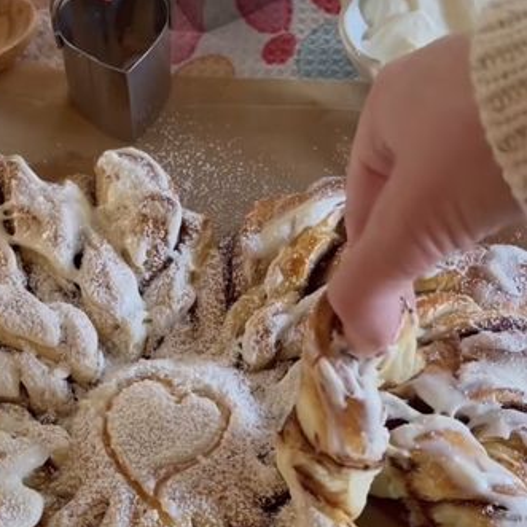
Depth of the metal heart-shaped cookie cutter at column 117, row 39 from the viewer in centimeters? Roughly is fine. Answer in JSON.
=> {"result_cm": 76}
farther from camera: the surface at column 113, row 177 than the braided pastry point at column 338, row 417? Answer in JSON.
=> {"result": true}
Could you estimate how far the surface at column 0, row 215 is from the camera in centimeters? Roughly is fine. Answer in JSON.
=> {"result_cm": 67}
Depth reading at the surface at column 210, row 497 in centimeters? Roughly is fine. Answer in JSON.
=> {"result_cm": 61}
